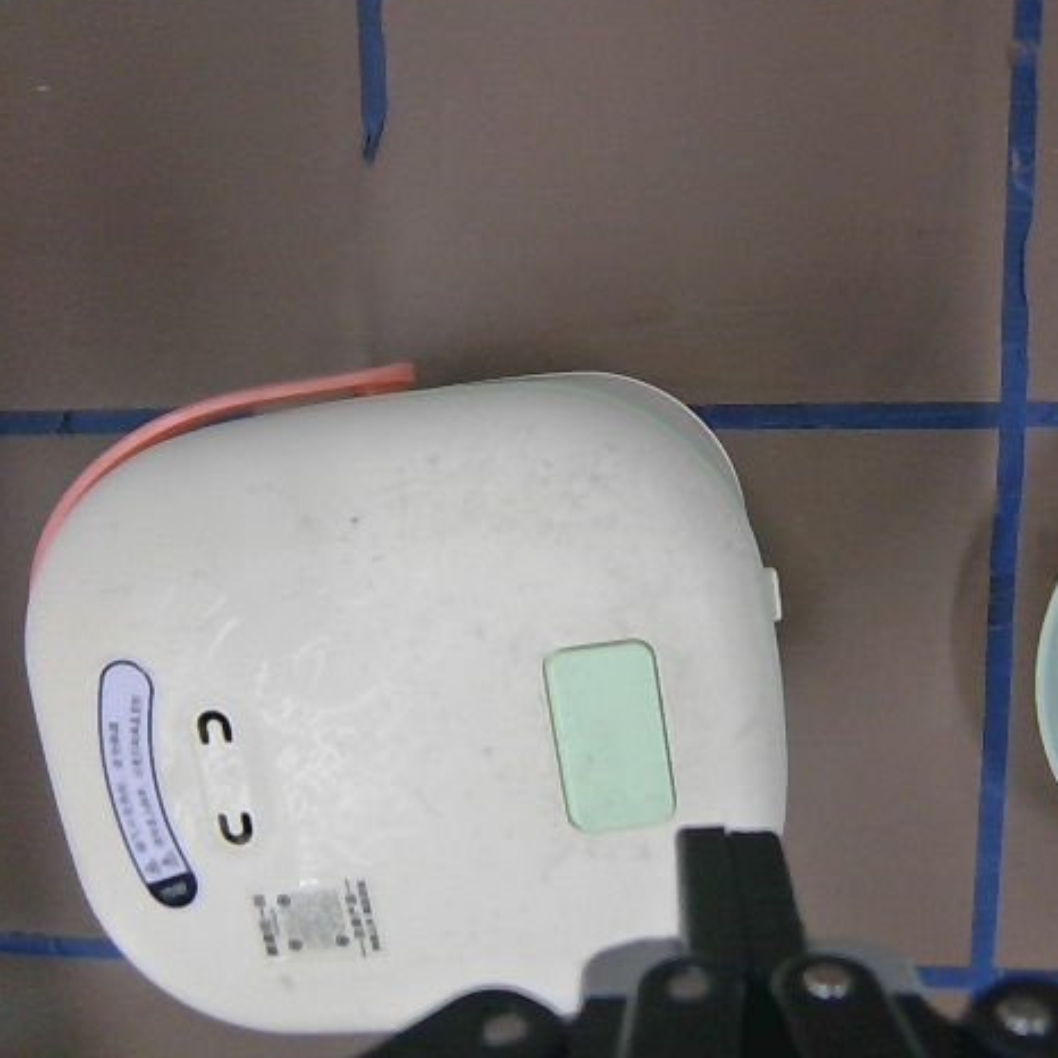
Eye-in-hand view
Prompt: How wide must the gripper open to fit around the pale green button?
Response: 2.5cm.

Prompt: For this image, determine the depth of the pale green button.
Response: 24.4cm.

Prompt: Give the true size of the pale green button along its longest axis.
Response: 4.5cm.

